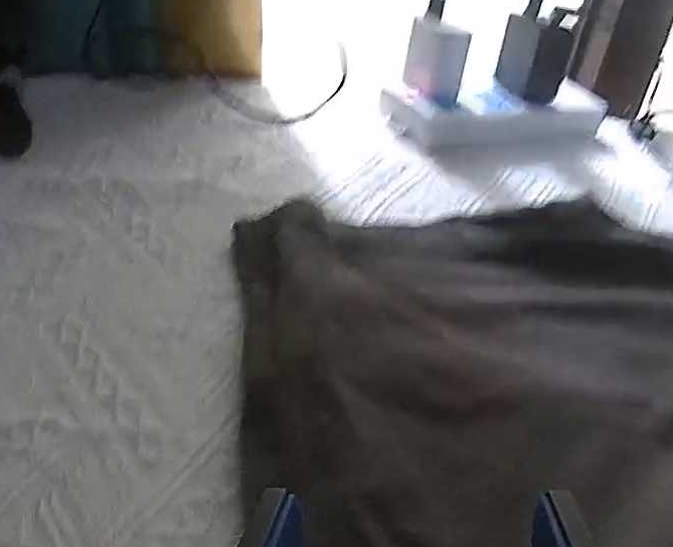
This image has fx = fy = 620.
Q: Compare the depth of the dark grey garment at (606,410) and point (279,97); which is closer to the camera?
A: The dark grey garment at (606,410)
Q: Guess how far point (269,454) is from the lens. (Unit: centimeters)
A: 20.7 cm
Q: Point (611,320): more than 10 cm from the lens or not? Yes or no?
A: Yes
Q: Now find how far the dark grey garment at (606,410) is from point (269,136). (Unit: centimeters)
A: 27.5 cm
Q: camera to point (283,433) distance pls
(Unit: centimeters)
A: 21.4 cm
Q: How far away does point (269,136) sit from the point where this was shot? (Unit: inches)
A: 15.8 in
